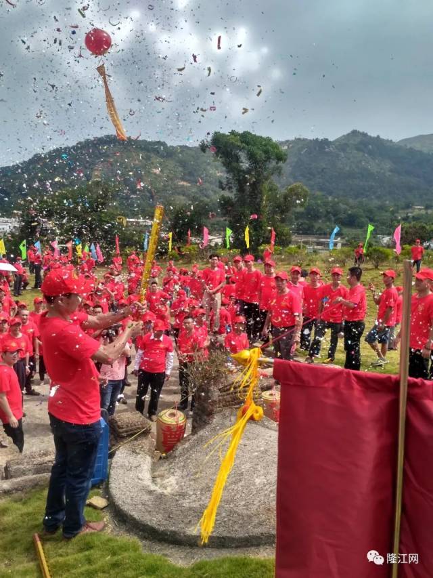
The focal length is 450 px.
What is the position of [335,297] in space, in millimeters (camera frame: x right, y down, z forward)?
(2248, 153, 8438)

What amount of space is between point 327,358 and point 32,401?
5.84 metres

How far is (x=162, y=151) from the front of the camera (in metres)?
58.8

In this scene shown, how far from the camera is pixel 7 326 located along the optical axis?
730 centimetres

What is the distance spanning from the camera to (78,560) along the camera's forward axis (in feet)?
11.4

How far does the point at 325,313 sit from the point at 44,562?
6460mm

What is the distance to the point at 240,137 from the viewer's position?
37062 mm

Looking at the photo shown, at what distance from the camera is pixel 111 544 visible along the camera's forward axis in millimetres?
3615

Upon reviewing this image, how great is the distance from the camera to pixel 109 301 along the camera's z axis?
12281 millimetres

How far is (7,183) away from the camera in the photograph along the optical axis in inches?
1652

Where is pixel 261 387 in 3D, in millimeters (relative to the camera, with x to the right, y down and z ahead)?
(681, 1484, 6781)

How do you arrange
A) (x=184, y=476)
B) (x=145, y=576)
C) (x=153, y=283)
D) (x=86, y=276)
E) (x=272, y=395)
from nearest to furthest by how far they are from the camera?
1. (x=145, y=576)
2. (x=184, y=476)
3. (x=272, y=395)
4. (x=153, y=283)
5. (x=86, y=276)

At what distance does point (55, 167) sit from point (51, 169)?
75.3 inches

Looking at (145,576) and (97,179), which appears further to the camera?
(97,179)

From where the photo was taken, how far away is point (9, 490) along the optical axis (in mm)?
4492

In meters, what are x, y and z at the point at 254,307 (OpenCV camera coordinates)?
(0.90, 0.43, 10.53)

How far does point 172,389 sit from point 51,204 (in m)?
32.5

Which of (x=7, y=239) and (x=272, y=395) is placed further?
(x=7, y=239)

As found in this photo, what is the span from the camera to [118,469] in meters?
4.68

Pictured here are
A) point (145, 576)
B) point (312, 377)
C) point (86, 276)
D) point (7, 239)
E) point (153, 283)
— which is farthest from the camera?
point (7, 239)

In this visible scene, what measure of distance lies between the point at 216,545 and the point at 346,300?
16.7 ft

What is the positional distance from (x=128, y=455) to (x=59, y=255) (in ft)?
61.3

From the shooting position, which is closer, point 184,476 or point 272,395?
point 184,476
